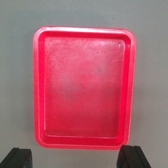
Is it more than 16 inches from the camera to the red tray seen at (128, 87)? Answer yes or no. yes
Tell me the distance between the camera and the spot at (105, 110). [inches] 22.2 inches
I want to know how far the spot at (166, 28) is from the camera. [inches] 20.7 inches
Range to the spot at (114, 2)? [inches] 20.4 inches
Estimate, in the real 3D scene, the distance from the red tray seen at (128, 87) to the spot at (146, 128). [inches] 5.7 inches
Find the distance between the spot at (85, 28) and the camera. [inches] 20.2 inches
